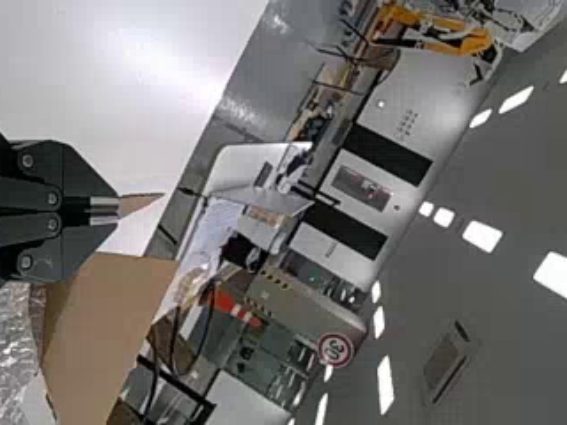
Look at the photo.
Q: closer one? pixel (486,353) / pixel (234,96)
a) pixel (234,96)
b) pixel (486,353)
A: a) pixel (234,96)
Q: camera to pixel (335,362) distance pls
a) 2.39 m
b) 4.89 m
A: b) 4.89 m
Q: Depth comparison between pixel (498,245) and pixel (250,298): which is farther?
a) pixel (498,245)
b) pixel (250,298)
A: b) pixel (250,298)
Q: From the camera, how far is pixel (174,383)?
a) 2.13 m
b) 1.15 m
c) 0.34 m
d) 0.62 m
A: a) 2.13 m
